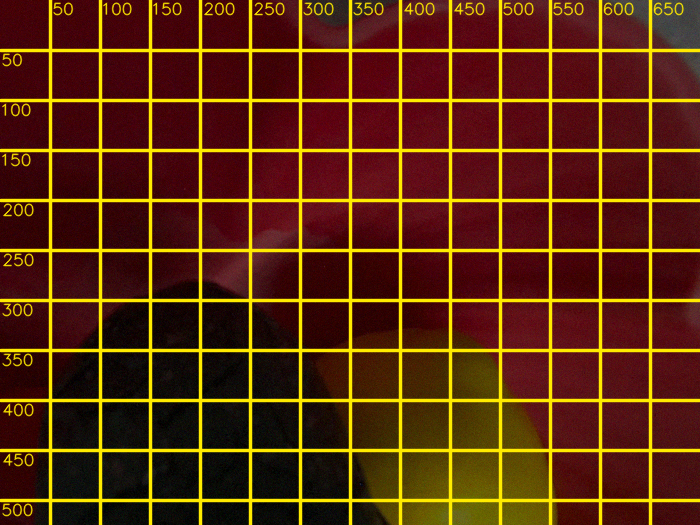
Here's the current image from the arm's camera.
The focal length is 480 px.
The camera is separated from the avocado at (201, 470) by 6 cm.
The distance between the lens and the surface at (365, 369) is 12 cm.
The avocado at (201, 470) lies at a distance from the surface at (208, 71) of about 6 cm.
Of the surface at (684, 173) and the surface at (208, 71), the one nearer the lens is the surface at (208, 71).
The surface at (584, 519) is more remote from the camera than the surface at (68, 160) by 7 cm.
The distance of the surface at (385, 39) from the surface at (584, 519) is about 14 cm.
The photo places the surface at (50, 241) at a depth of 11 cm.
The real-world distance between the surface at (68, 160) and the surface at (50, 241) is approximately 3 cm.
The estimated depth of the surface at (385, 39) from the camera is 7 cm.
